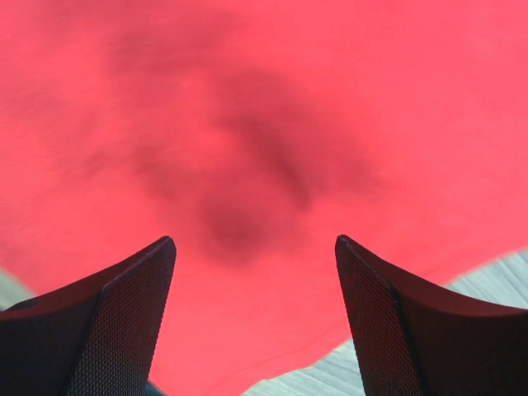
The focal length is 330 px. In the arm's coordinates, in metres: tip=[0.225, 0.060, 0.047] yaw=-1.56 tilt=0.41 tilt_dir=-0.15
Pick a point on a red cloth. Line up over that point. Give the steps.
Red cloth: at (252, 131)
Where the gripper would land: (250, 206)
Error right in the image ~ 0.002 m
Error up in the image ~ 0.042 m
Image right, in the arm's axes = (cos(yaw), sin(yaw)) = (cos(-1.56), sin(-1.56)) = (0.011, -1.000)
Image up, in the arm's axes = (-sin(yaw), cos(yaw)) = (1.000, 0.011)
Move = error right * image right + error up * image up = 0.002 * (0.011, -1.000) + 0.042 * (1.000, 0.011) = (0.042, -0.002) m
Goal = tip + move = (0.225, 0.060) + (0.042, -0.002) = (0.267, 0.058) m
Distance to move = sqrt(0.042**2 + (-0.002)**2) = 0.042 m
Lined up before the move (within 0.02 m)? 0.042 >= 0.02, so no
